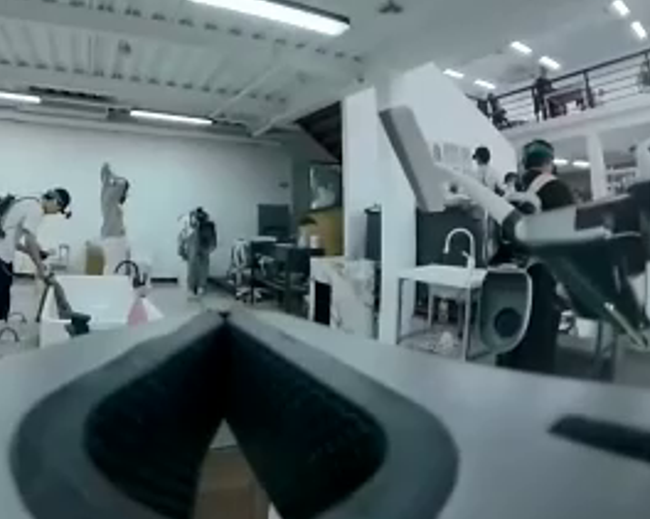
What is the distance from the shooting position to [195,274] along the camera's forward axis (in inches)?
196.58

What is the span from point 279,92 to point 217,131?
3.920ft

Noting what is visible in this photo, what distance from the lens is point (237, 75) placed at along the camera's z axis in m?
3.885

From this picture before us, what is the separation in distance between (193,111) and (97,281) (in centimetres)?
271.7

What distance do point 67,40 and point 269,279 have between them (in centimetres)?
383.5

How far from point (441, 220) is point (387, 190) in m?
0.554

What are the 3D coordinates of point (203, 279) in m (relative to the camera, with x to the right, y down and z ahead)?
(-1.649, 0.324, 5.068)

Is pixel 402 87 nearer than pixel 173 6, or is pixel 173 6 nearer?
pixel 173 6

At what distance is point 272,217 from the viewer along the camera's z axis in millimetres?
5363

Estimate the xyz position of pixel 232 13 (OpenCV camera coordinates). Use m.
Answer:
(-0.668, -1.971, 2.474)

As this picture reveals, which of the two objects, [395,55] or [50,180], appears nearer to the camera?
[395,55]

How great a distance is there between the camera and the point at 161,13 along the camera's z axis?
2.330m

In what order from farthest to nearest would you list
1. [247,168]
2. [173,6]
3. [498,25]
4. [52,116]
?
[247,168] → [52,116] → [498,25] → [173,6]

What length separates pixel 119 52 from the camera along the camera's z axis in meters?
2.974

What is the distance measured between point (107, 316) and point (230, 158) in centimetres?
381.3

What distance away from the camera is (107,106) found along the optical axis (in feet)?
13.020

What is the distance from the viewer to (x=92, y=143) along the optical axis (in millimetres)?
4300

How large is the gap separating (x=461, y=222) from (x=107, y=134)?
456.3 centimetres

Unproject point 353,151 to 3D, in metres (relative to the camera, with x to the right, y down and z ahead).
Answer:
(0.363, -1.234, 4.289)

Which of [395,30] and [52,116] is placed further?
[52,116]

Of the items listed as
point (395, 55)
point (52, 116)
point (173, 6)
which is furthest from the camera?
point (52, 116)

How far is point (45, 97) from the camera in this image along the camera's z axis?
3.443 metres

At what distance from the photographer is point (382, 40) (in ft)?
10.469
